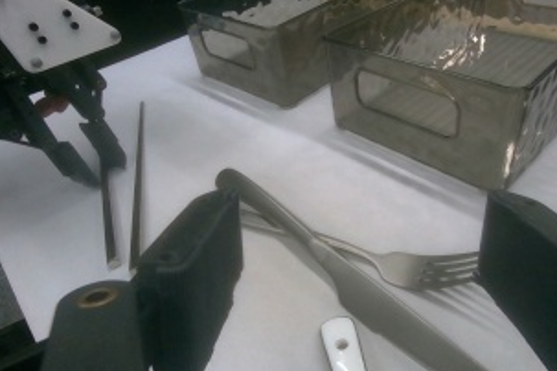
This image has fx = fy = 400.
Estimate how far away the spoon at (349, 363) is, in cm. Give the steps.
Physical size ≈ 1.5 cm
Edge pixels: (331, 369), (363, 360)
Apparent size = √((363 - 331)² + (369 - 360)²) = 33 px
Distance from the camera = focal length × physical size / apparent size = 400 × 1.5 / 33 = 18.2 cm
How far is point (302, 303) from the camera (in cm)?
21.6
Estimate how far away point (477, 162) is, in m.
0.25
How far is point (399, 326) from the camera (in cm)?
19.8
